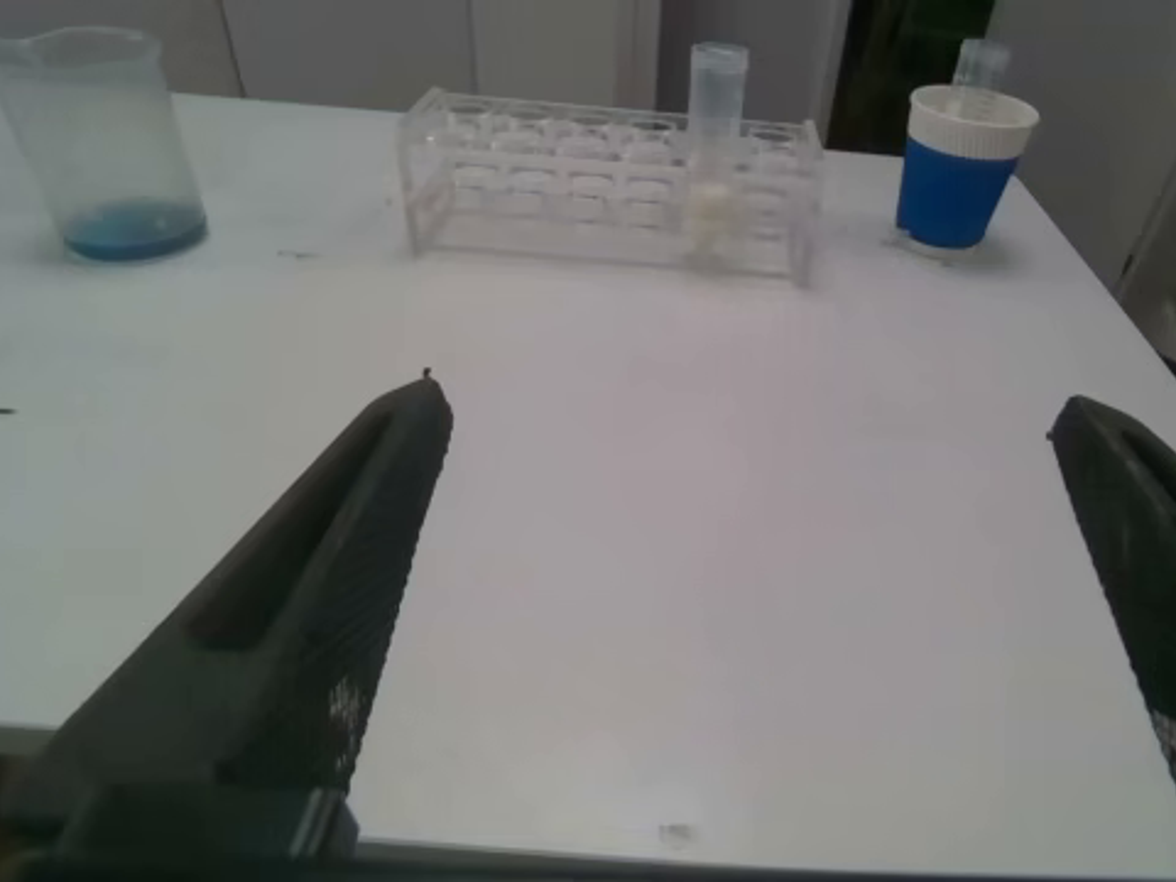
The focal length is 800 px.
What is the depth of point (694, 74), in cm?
42.9
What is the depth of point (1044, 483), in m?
0.35
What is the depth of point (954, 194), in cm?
48.7
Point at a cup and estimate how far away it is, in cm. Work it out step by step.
Pixel: (971, 123)
Edge pixels: (955, 251), (977, 90)
Size in the image = √((977 − 955)² + (251 − 90)²) = 162 px
True size ≈ 9.8 cm
Depth = focal length × true size ÷ size in the image = 800 × 9.8 ÷ 162 = 48.4 cm
